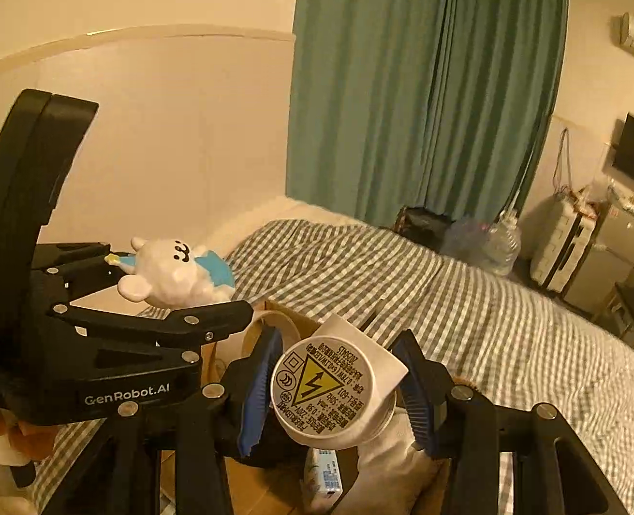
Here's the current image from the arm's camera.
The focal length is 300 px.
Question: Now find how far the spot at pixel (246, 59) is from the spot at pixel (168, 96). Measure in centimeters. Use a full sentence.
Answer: The actual distance between the spot at pixel (168, 96) and the spot at pixel (246, 59) is close to 24.2 centimeters.

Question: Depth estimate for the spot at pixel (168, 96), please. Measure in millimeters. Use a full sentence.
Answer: The depth of the spot at pixel (168, 96) is 515 millimeters.

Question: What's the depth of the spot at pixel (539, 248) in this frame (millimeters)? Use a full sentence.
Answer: From the viewpoint of this photo, the spot at pixel (539, 248) is 1625 millimeters away.

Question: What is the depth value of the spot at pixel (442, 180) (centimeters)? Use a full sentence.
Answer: Measured from the camera, the spot at pixel (442, 180) is 221.2 centimeters away.

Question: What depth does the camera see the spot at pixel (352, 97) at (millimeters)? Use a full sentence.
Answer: From the lens, the spot at pixel (352, 97) is about 1177 millimeters away.

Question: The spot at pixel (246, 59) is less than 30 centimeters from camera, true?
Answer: no

